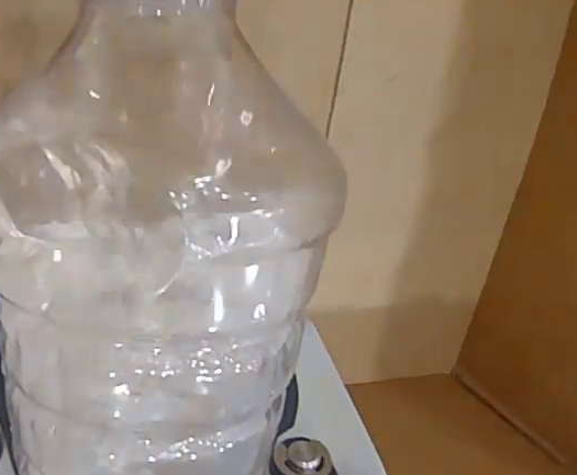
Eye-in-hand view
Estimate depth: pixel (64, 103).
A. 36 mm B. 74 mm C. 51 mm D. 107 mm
B. 74 mm
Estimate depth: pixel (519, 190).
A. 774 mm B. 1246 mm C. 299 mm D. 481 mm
C. 299 mm
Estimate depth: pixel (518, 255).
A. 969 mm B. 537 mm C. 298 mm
C. 298 mm
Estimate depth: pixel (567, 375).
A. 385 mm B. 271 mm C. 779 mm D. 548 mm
B. 271 mm
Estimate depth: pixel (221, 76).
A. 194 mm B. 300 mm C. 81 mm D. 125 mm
C. 81 mm
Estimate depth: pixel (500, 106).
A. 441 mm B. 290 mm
B. 290 mm
